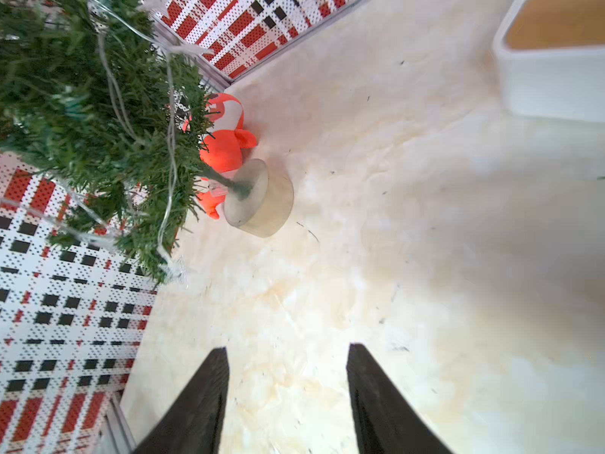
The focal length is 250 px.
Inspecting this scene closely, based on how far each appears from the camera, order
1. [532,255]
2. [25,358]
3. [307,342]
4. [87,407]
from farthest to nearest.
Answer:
[87,407]
[25,358]
[307,342]
[532,255]

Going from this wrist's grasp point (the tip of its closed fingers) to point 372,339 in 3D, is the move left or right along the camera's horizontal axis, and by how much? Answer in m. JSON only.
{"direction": "right", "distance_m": 0.068}

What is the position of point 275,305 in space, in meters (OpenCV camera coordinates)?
(-0.034, 0.090, 0.316)

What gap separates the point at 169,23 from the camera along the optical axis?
542 millimetres

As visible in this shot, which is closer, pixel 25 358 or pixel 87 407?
pixel 25 358

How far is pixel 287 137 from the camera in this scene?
40.7 centimetres

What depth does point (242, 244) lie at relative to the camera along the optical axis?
39.7 cm

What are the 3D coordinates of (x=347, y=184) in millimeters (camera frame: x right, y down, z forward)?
(52, -47, 304)

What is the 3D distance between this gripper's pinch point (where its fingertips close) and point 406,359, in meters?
0.157

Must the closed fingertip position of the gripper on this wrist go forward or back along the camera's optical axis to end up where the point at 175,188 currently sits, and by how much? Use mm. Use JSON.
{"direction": "forward", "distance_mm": 102}

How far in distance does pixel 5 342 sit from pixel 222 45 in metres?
0.690

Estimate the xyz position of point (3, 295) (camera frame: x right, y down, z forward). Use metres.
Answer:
(-0.517, 0.110, 0.402)

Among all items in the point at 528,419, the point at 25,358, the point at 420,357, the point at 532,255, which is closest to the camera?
the point at 528,419

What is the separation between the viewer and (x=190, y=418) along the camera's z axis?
6.2 centimetres

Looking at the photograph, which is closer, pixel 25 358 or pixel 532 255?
pixel 532 255

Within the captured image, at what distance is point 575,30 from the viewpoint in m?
0.159

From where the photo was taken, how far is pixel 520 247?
0.631ft

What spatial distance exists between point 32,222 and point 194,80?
0.460m

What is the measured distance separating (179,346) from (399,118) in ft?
1.501

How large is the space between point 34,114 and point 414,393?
0.316 metres

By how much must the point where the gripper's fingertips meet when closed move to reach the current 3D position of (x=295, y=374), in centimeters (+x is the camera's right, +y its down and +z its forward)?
(-0.2, 9.5, 17.4)

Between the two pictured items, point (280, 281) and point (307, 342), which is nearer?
point (307, 342)

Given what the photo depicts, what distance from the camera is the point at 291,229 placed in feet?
1.115

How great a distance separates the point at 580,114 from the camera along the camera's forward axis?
18.0 centimetres

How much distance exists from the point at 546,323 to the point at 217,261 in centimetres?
39.1

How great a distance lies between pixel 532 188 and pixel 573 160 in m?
0.027

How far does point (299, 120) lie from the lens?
40.3 centimetres
